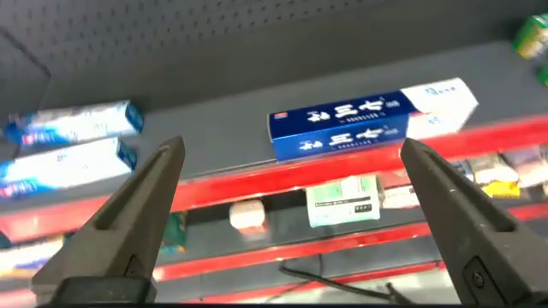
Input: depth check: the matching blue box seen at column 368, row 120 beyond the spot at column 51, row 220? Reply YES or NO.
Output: NO
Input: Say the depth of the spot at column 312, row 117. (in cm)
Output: 31.0 cm
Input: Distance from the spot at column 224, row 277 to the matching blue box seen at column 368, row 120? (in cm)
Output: 84.8 cm
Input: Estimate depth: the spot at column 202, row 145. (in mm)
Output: 387 mm
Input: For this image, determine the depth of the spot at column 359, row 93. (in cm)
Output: 40.2 cm
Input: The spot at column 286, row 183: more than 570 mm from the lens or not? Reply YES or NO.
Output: NO
